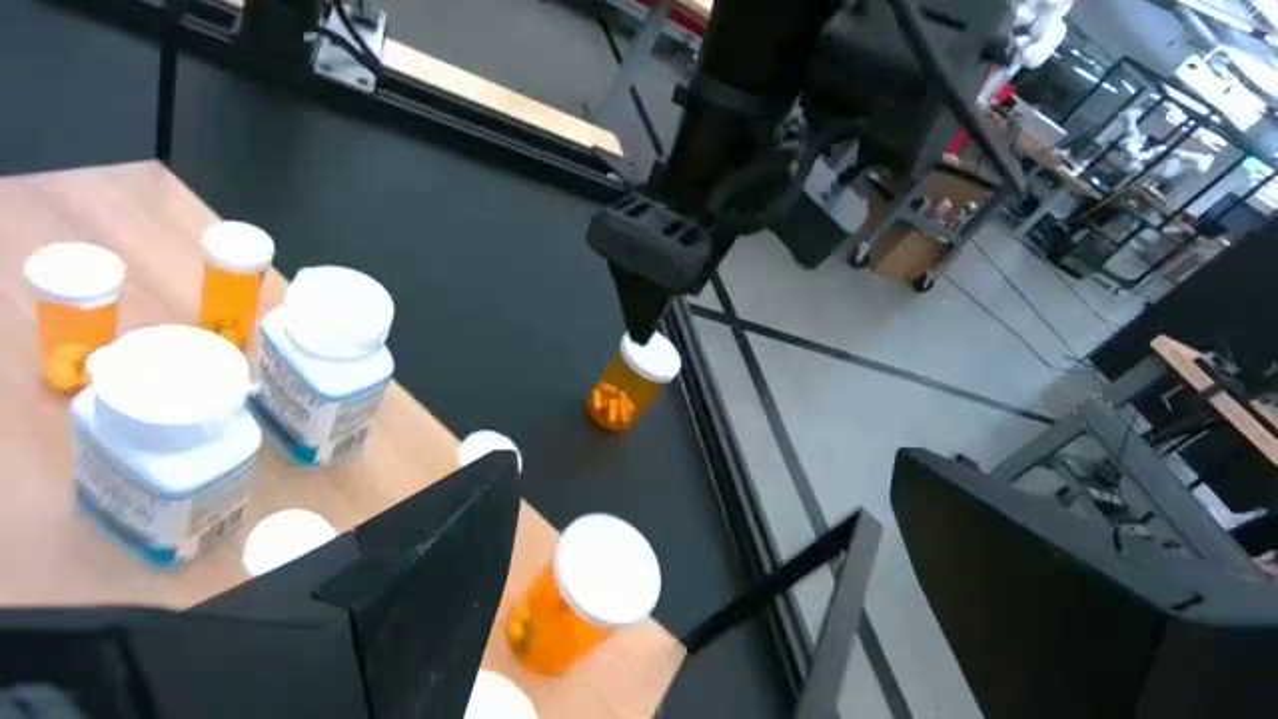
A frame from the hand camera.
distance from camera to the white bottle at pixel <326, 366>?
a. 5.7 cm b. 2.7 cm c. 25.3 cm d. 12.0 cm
c.
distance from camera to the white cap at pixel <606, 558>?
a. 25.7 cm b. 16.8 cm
a.
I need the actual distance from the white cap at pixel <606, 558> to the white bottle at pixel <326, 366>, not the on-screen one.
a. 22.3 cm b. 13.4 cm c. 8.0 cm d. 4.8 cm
b.
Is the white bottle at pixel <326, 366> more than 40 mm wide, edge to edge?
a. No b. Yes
b.
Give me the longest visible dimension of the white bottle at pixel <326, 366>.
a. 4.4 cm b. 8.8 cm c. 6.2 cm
b.
